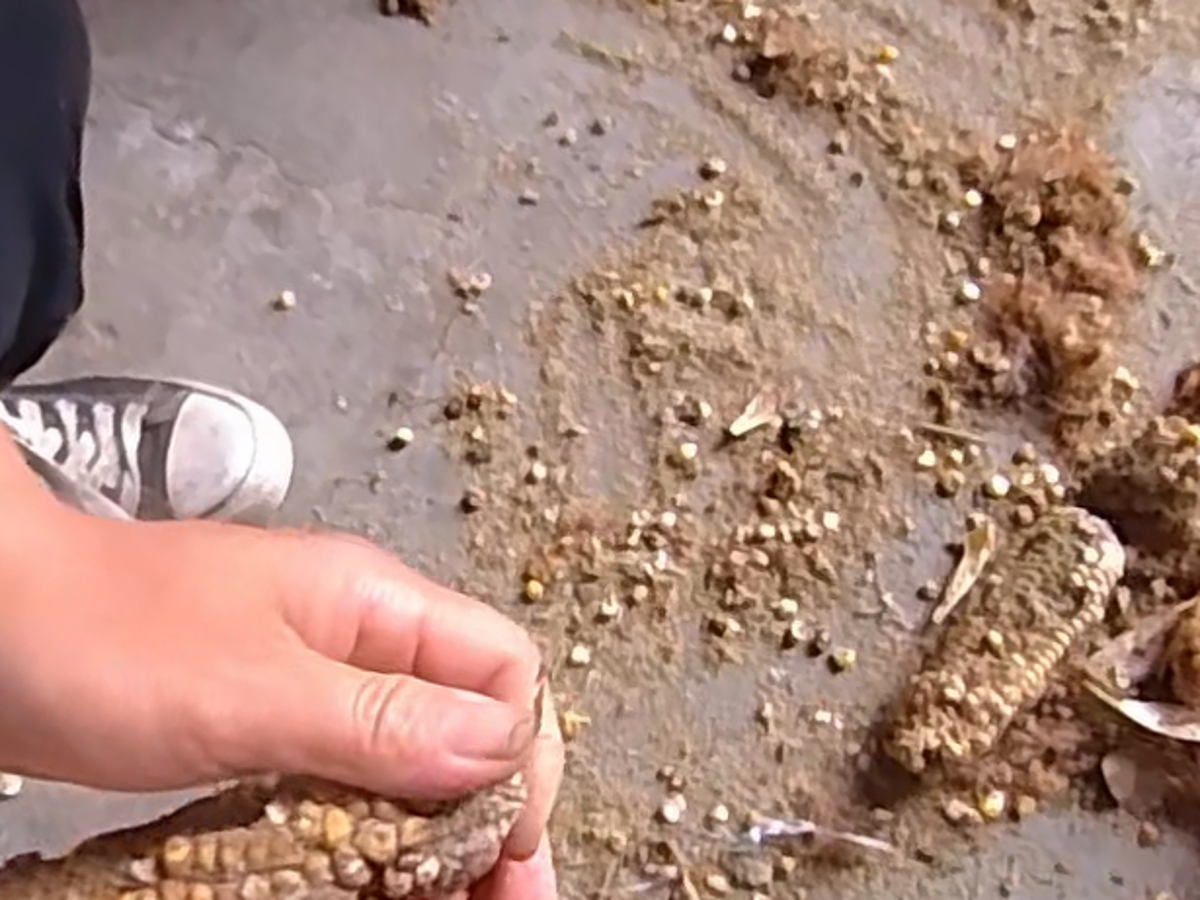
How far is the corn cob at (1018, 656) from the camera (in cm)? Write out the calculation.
Edge pixels: (1105, 520), (905, 771)
Physical span ~ 13.8 cm
Span in pixels = sqrt((1105 - 905)**2 + (771 - 520)**2) = 321 px
Focal length ~ 1150 px
Depth = focal length * physical span / span in pixels = 1150 * 13.8 / 321 = 49.4 cm
